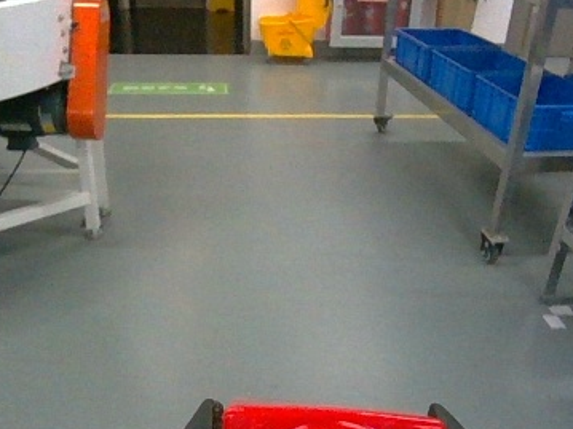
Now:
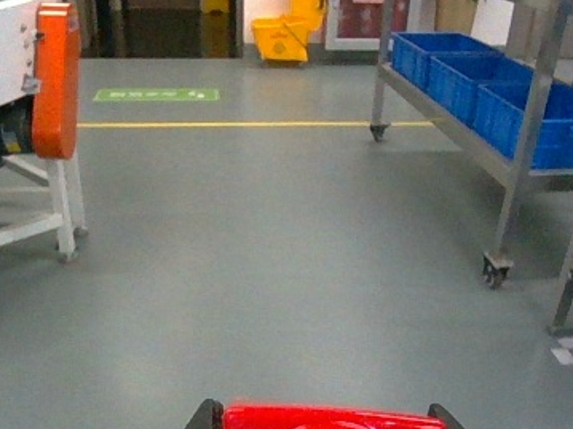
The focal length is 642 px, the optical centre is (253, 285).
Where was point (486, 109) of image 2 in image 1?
[483, 97]
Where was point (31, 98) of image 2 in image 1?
[66, 82]
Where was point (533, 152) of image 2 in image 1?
[527, 135]
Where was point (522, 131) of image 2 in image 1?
[516, 116]
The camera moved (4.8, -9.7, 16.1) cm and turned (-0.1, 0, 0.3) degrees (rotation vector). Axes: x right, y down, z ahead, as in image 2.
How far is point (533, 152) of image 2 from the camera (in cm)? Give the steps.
In image 1: (527, 135)
Lens distortion: small
Without the rotation = (527, 135) rotated by (0.1, 0, -0.3) degrees = (526, 132)
Disparity in y = 132 - 152 = -20 px
Pixels from centre = 132 - 285 = -153 px
Depth = (focal length * move down - pixels from centre * move ahead) / disparity = (642 * (-9.7) - (-153) * 16.1) / (-20) = (-6227.4 - (-2463.3)) / (-20) = -3764.1 / (-20) = 188.2 cm
